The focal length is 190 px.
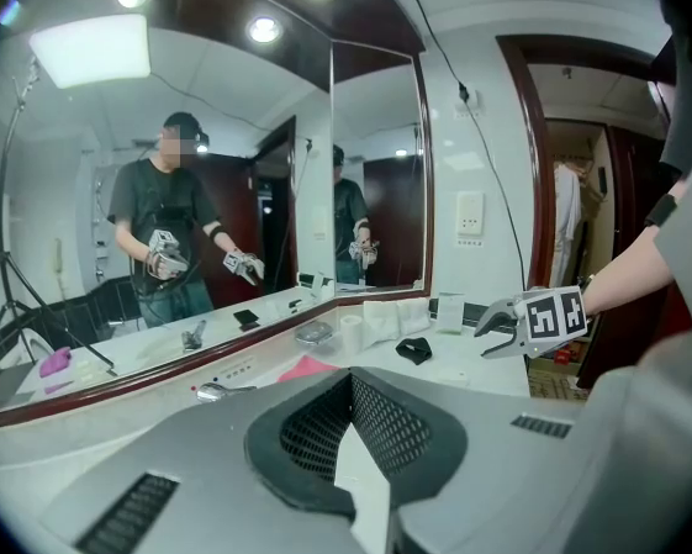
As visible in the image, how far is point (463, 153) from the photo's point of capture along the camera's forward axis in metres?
0.521

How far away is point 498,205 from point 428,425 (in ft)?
2.350

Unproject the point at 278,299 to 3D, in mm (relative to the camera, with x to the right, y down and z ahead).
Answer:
(-379, 125, 1005)

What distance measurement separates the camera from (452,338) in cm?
58.1

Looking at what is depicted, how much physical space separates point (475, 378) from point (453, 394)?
476 millimetres

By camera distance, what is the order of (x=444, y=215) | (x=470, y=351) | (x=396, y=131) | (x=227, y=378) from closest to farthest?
(x=227, y=378) → (x=470, y=351) → (x=444, y=215) → (x=396, y=131)

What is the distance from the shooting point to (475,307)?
606 mm

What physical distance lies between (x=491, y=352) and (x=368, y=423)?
13.05 inches

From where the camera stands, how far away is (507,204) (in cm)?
47.5

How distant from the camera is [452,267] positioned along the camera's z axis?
64.2 centimetres

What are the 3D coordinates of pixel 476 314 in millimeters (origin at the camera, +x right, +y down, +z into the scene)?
(487, 141, 605)

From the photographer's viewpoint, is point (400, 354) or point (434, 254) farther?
point (434, 254)

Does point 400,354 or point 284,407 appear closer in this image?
point 284,407

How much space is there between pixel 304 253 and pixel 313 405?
3.729 feet

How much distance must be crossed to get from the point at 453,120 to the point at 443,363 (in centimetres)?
83.1

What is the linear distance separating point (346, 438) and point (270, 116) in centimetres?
185.8

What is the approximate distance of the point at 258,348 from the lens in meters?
0.422

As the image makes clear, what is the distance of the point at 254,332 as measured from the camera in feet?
1.361

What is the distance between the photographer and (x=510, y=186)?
1.493 ft

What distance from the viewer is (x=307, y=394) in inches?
3.02

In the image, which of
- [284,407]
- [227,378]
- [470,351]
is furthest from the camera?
[470,351]

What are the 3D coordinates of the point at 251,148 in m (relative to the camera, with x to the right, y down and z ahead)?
(-0.853, -1.146, 1.360)

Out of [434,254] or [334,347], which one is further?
[434,254]
